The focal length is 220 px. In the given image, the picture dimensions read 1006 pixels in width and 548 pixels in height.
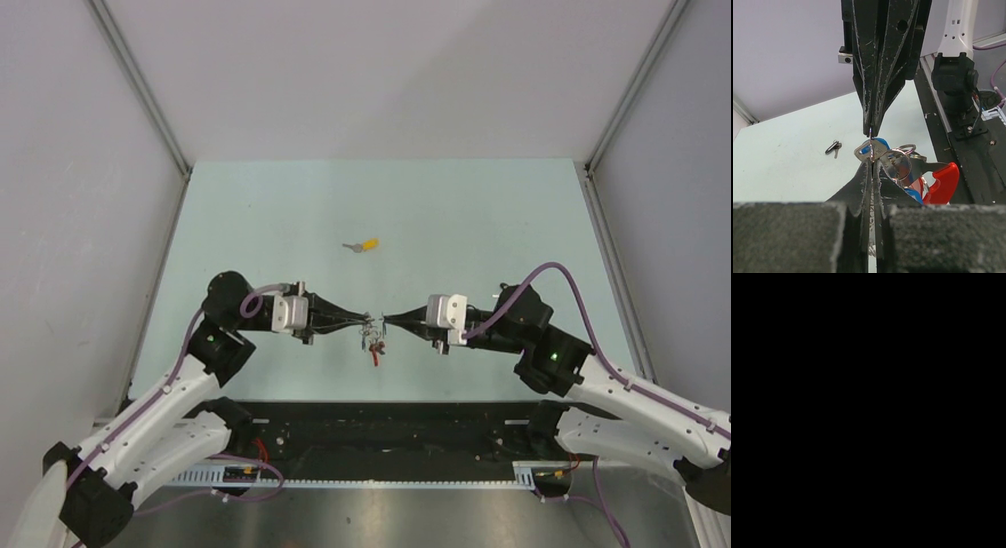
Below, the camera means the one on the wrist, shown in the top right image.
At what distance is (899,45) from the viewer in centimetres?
16.2

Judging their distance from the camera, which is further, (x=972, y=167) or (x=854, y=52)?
(x=972, y=167)

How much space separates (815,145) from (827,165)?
3.91 inches

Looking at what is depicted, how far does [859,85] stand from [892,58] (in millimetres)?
54

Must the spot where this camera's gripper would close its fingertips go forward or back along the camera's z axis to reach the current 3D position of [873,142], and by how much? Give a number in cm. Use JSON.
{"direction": "forward", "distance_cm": 2.7}

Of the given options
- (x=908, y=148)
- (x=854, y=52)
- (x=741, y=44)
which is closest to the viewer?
(x=908, y=148)

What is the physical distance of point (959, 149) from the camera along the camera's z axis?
18.68 inches

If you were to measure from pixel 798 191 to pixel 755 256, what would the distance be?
1.849 feet

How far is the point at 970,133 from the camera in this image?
0.482 meters

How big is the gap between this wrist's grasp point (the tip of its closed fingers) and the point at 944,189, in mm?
80

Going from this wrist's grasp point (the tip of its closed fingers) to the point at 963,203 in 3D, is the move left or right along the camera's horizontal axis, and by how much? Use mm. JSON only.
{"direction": "right", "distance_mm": 171}

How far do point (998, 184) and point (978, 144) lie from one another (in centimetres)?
9.9

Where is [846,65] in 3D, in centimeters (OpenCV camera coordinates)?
(-8.0, -25.4, 80.0)

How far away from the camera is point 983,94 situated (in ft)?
1.836

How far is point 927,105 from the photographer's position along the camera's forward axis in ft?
2.033

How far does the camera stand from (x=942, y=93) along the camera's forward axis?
0.586 m

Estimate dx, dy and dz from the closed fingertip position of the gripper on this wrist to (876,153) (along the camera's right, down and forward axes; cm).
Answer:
(0.4, -0.6, 1.9)

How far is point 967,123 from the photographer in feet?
1.644

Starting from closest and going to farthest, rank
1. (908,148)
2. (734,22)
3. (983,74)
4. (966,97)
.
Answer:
(908,148), (966,97), (983,74), (734,22)

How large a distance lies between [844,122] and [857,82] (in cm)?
47.9

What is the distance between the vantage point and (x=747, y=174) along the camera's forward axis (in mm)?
674

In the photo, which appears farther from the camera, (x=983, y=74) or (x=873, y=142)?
(x=983, y=74)

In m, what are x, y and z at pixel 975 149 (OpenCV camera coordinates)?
(0.224, 0.027, 0.461)

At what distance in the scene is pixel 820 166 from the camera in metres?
0.587

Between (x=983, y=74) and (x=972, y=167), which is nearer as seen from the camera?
(x=972, y=167)

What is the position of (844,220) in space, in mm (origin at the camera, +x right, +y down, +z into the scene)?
(-4, 14, 37)

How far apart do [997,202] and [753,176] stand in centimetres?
62.9
